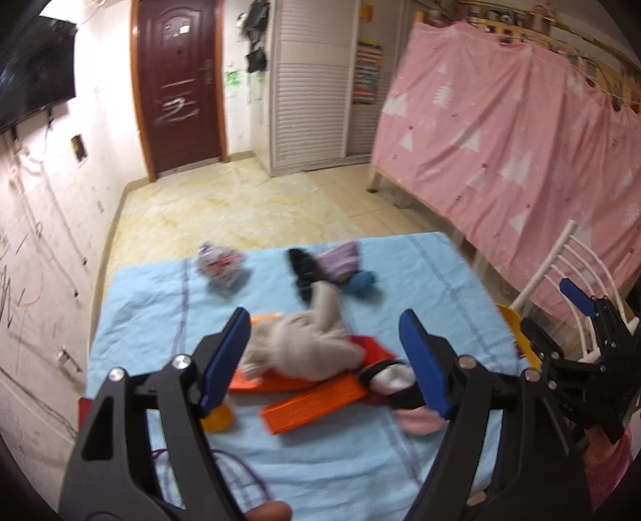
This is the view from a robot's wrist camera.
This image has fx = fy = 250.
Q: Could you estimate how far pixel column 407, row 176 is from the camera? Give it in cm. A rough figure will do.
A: 164 cm.
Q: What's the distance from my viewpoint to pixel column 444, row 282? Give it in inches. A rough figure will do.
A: 13 in.
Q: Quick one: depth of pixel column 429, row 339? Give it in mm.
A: 87 mm.
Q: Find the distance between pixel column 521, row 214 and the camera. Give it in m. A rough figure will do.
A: 1.00 m.
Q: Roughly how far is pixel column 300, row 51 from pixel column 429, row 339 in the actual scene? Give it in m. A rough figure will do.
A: 2.14 m.
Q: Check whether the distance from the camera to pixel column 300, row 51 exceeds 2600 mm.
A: Nope.
